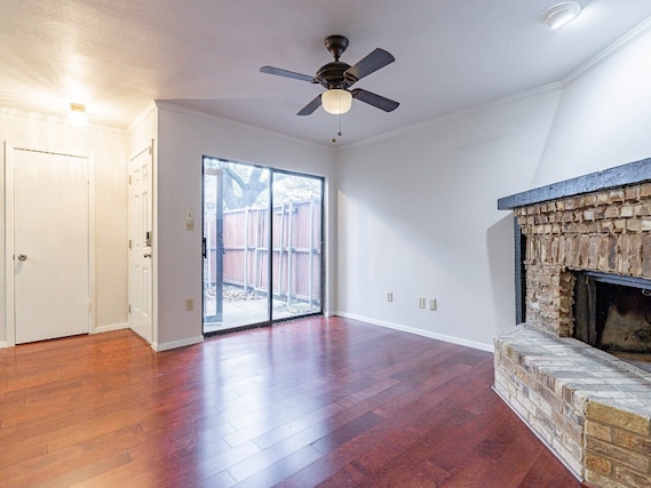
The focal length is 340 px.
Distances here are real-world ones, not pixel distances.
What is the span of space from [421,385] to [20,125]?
4.76 m

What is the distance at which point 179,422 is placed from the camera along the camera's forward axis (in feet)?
6.98

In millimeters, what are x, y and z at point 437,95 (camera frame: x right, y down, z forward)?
(1059, -1400, 3125)

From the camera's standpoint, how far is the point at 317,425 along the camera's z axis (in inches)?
80.9

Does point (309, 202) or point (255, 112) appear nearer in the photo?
point (255, 112)

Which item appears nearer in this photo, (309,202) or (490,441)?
(490,441)

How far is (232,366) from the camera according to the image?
3034 millimetres

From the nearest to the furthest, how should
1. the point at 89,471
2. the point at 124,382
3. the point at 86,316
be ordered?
the point at 89,471 < the point at 124,382 < the point at 86,316

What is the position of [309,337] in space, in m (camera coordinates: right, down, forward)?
(-0.18, 1.08, 3.87)

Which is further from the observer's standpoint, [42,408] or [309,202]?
[309,202]

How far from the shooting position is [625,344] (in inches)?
88.0

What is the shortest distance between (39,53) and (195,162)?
4.76 ft

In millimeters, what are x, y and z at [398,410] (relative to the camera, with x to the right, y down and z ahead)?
(488, 1108, 2214)

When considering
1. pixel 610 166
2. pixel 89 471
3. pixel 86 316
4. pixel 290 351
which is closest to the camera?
pixel 89 471

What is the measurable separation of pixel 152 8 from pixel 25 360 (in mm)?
3279

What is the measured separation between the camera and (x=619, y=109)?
2.13 metres

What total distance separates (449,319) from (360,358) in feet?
3.75

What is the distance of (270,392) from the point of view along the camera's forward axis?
251cm

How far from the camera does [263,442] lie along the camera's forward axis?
1894mm

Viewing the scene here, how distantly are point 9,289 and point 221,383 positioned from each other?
9.05ft

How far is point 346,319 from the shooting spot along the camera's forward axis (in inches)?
187

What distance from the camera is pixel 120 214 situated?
14.2ft

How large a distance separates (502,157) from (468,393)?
220 cm
